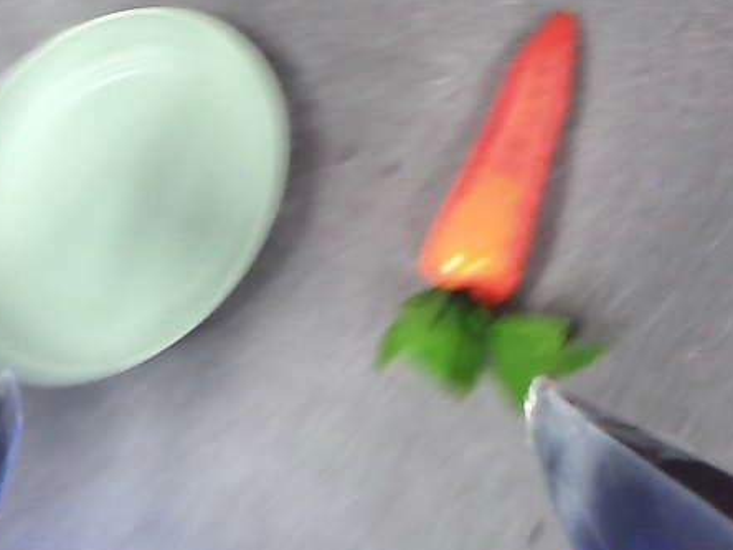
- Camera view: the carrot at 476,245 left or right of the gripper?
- right
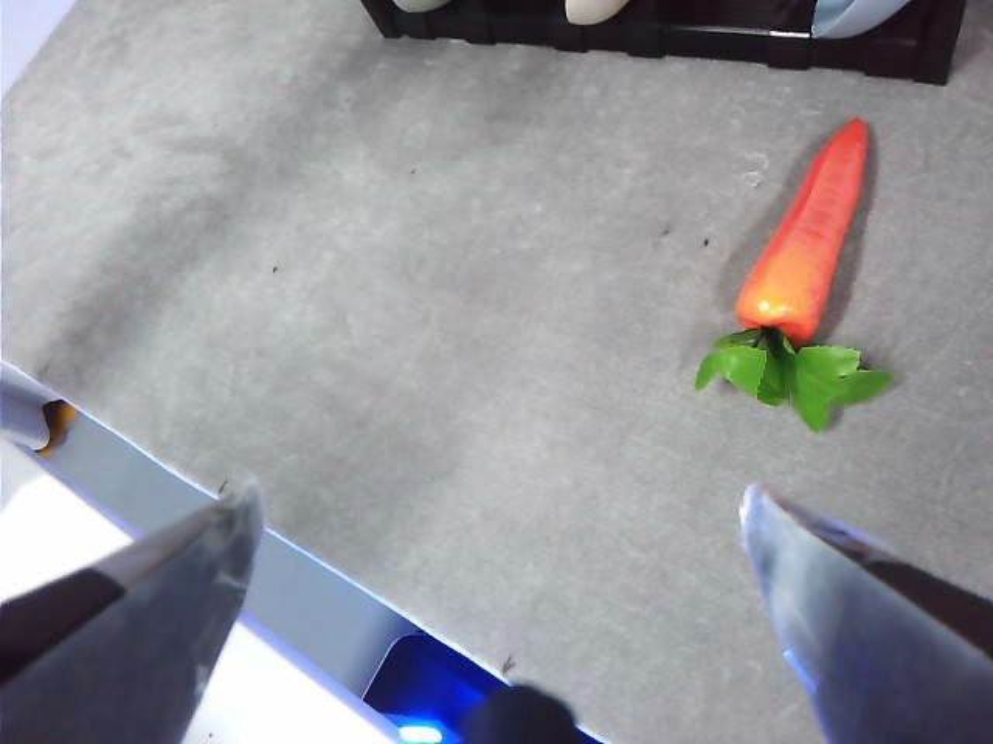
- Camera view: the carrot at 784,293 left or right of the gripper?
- right
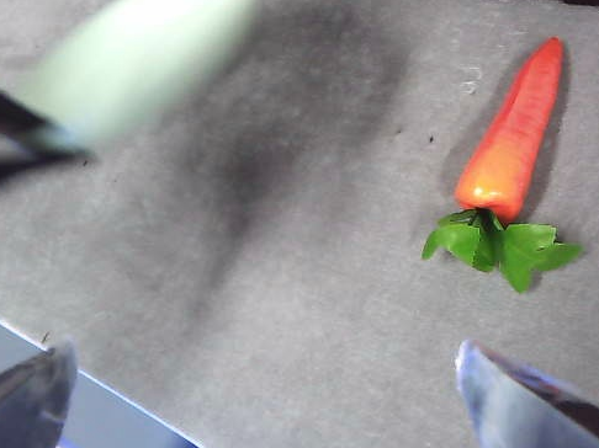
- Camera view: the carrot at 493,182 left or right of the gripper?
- right
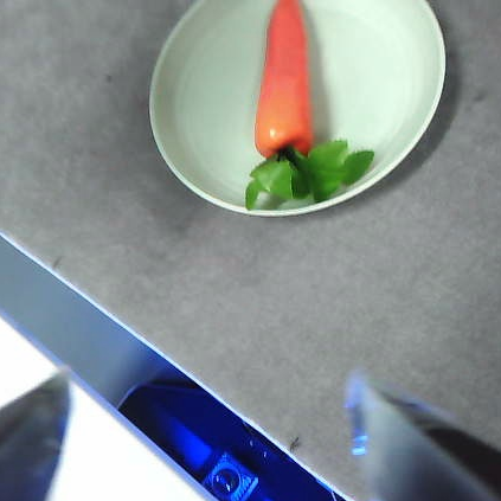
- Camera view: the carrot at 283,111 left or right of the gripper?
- right
